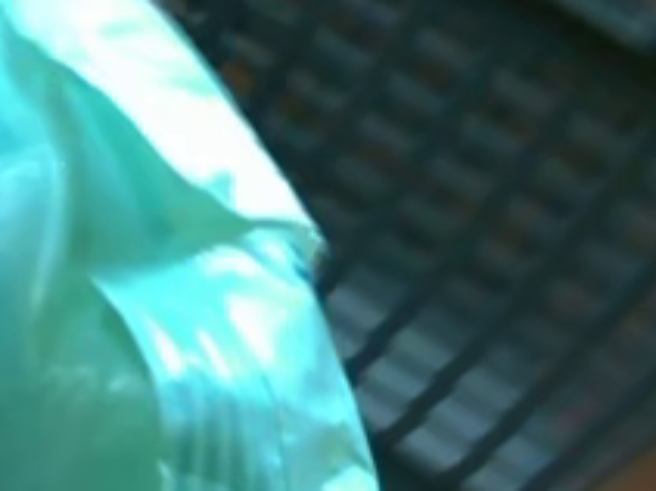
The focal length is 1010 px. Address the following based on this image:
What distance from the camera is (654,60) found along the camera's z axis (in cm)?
43.2

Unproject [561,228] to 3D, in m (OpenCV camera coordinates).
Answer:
(0.097, -0.009, 0.475)

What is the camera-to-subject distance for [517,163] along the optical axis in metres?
0.46

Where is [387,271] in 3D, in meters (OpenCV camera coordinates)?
(0.025, 0.011, 0.495)

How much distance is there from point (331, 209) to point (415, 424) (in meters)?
0.12

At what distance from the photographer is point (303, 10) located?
0.44 metres

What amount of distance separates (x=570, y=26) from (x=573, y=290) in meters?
0.12

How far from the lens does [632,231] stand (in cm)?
47.3

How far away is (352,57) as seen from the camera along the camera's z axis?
0.45 metres

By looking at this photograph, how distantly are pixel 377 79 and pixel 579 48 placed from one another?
80mm

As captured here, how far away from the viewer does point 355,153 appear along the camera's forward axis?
0.47 m

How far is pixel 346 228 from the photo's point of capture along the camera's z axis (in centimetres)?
48.7

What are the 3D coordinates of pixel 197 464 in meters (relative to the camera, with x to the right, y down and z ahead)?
(-0.009, 0.014, 0.068)

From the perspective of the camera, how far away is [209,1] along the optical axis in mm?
445

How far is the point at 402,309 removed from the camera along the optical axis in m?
0.50
